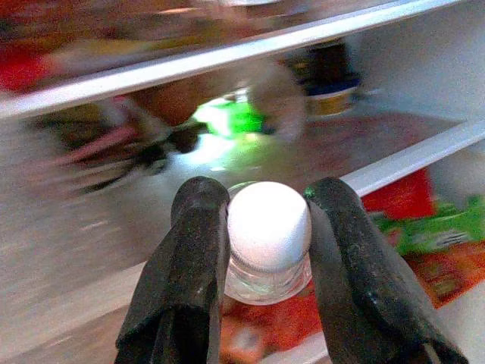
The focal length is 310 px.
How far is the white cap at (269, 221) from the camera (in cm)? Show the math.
Real span ≈ 2.6 cm
Edge pixels: (269, 182), (269, 271)
Apparent span = 271 − 182 = 89 px
Distance from the camera = focal length × real span ÷ apparent span = 310 × 2.6 ÷ 89 = 9.1 cm
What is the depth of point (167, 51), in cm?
15.7
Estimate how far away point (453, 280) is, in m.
0.399
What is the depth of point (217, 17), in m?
0.160
